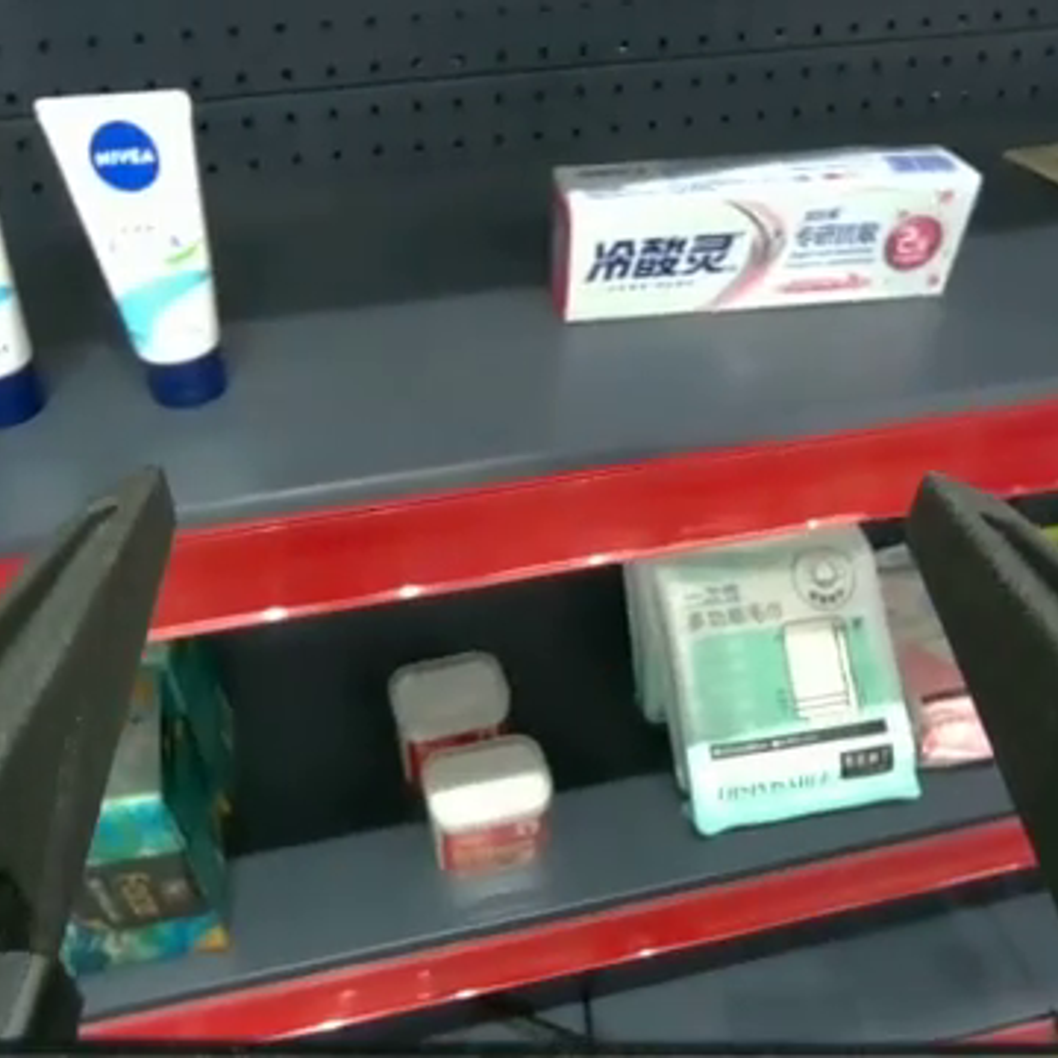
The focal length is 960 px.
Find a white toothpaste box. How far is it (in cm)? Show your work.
Location: (833, 224)
Edges: (556, 245), (967, 219)
Size in pixels = sqrt((967 - 556)**2 + (245 - 219)**2) = 412 px
Real size ~ 18.7 cm
Depth = focal length * real size / size in pixels = 960 * 18.7 / 412 = 43.6 cm
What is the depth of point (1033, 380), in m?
0.401
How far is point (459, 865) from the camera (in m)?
0.668
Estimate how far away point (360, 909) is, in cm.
66.1
